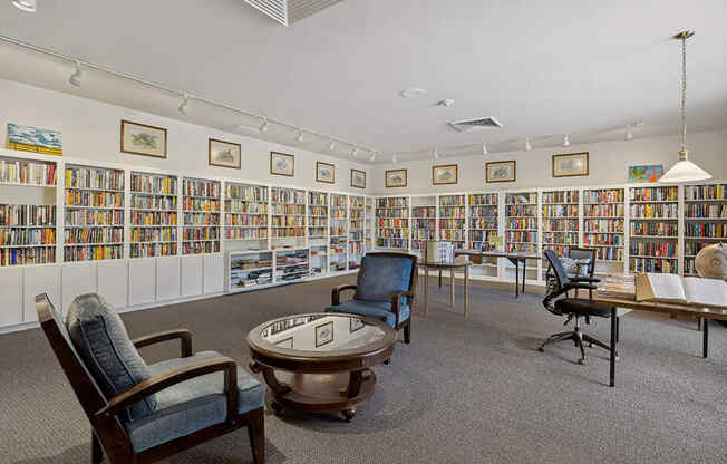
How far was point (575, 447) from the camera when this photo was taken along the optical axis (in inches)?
81.4

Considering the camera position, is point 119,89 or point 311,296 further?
point 311,296

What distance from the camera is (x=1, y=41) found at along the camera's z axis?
3305 millimetres

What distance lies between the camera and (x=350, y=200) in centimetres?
909

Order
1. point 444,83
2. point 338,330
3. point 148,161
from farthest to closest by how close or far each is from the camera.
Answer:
1. point 148,161
2. point 444,83
3. point 338,330

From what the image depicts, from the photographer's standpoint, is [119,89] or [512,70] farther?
[119,89]

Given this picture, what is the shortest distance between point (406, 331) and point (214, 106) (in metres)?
4.11

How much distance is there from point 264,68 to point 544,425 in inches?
160

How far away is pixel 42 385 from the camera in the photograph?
281 centimetres

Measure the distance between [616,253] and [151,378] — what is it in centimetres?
766

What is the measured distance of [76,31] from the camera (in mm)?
3141

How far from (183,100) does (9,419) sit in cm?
378

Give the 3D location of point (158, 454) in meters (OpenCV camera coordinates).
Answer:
(-0.92, 1.00, 1.61)

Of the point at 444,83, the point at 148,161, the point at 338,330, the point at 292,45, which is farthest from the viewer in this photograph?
the point at 148,161

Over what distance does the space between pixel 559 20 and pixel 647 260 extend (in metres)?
5.42

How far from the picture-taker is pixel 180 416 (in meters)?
1.65

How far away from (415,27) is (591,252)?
4.57 meters

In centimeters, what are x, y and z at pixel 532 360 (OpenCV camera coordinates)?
(160, 122, 338)

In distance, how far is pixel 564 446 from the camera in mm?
2076

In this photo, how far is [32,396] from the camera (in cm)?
262

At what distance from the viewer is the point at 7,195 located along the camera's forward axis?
14.3 ft

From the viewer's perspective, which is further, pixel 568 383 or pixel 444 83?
pixel 444 83

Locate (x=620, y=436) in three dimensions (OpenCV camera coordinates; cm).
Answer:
(157, 125, 217)
